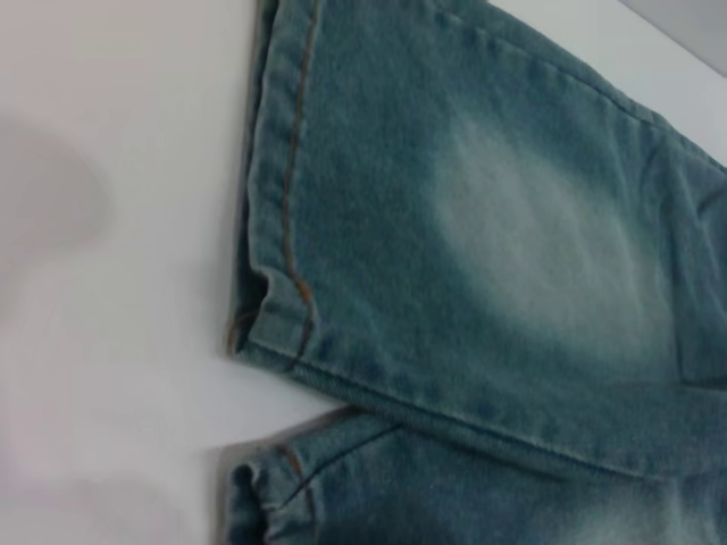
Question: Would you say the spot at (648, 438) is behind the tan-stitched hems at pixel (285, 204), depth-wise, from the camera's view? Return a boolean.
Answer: true

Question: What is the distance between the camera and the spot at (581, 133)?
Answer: 34.9 centimetres

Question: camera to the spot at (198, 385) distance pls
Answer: 18.5 centimetres

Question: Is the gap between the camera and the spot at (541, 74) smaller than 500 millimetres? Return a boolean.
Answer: true

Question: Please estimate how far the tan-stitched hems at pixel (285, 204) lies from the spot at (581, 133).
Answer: 19.9 centimetres

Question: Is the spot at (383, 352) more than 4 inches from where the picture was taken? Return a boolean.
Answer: true

